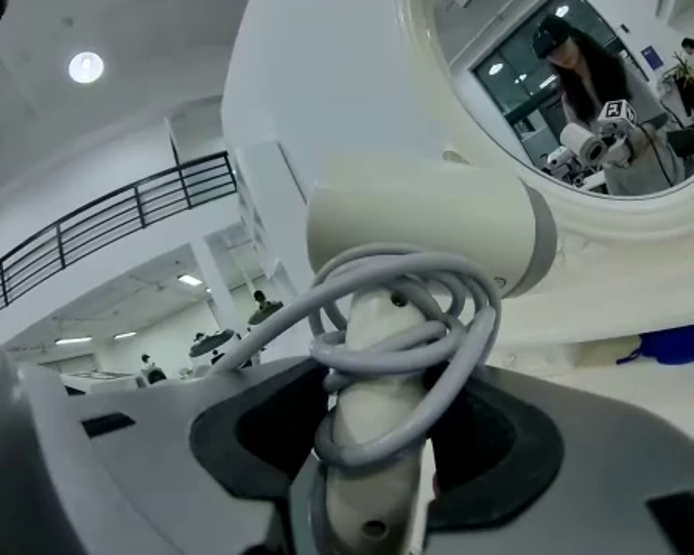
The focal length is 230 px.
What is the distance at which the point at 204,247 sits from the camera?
298.7cm

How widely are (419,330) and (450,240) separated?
1.54 inches

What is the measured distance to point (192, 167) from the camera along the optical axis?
322.3 cm

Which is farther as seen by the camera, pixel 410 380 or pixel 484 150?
pixel 484 150

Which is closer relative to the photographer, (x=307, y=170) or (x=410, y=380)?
(x=410, y=380)

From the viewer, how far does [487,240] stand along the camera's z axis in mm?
88

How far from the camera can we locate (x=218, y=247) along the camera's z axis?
11.933 feet

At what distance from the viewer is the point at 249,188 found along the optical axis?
1132mm

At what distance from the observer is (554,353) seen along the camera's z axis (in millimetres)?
264

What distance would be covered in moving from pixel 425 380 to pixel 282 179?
1.292 meters

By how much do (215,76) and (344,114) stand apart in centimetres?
471.9

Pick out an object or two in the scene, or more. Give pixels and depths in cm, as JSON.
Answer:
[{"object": "handle", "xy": [369, 429], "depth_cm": 8.2}, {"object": "barrel", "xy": [422, 227], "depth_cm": 9.2}]

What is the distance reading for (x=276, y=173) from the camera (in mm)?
1176

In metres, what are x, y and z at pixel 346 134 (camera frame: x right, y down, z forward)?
(-0.011, -0.443, 0.649)

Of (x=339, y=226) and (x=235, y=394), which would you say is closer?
(x=235, y=394)

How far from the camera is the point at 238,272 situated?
14.451 feet

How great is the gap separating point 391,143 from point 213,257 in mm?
3484

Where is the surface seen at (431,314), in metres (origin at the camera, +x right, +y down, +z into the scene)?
(0.033, 0.015, 0.090)
